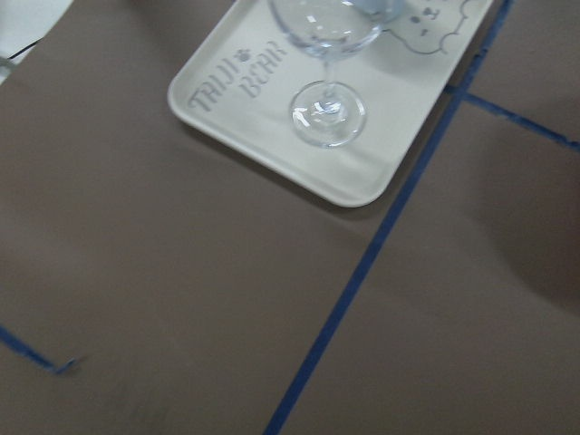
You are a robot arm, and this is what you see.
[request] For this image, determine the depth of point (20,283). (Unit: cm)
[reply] 36.0 cm
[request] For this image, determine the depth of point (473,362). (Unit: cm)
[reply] 32.0 cm
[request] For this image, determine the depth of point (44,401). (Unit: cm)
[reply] 32.9 cm
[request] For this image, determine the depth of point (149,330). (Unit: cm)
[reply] 34.1 cm
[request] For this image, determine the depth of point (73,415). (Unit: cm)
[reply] 32.4 cm
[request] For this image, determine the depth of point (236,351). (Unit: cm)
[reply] 33.3 cm
